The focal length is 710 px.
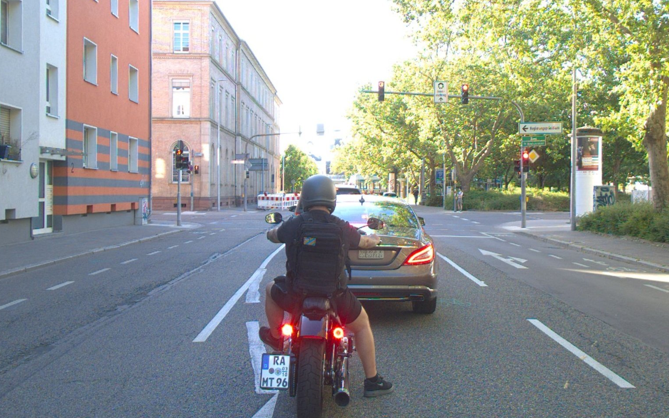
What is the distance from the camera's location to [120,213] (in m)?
27.9

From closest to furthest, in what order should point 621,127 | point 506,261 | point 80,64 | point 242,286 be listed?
point 242,286
point 506,261
point 621,127
point 80,64

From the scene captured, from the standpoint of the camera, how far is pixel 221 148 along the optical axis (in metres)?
53.6

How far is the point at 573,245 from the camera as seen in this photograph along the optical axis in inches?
826

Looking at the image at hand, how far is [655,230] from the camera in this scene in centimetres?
2007

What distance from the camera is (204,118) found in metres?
48.1

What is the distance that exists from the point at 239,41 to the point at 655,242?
45.8m

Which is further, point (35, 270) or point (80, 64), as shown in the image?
point (80, 64)

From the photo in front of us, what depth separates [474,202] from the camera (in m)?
54.1

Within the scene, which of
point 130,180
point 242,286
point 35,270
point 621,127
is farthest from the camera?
point 130,180

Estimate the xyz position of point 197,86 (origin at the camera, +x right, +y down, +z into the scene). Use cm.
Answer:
(-931, -799, 4821)

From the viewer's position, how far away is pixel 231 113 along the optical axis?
5811cm

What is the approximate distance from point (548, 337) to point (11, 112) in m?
16.1

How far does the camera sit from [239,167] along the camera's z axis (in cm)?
6072

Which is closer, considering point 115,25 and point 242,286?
point 242,286

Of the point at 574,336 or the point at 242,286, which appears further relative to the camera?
the point at 242,286

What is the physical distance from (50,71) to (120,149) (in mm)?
6150

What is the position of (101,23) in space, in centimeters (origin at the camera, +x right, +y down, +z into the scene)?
(-818, -619, 2482)

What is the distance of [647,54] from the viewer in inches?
734

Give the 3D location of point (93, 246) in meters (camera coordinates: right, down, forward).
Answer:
(-6.51, 0.95, 19.30)

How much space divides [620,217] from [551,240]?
2.31 m

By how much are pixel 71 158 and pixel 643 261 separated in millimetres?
16729

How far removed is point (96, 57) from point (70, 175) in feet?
15.3
